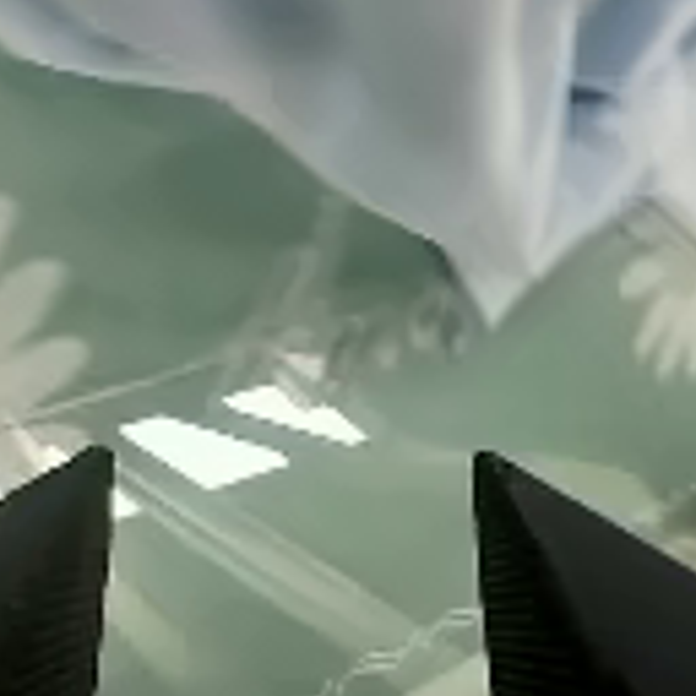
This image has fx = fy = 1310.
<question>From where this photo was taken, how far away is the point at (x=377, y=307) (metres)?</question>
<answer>About 0.331 m</answer>
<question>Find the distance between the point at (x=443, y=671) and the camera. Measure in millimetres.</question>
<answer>About 407 mm</answer>
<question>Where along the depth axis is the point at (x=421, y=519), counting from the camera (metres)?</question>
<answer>About 0.374 m</answer>
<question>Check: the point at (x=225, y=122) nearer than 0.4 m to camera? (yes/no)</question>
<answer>Yes</answer>
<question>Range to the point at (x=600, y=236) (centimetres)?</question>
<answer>About 39.0 cm</answer>
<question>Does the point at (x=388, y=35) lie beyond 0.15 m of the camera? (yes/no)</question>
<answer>Yes</answer>
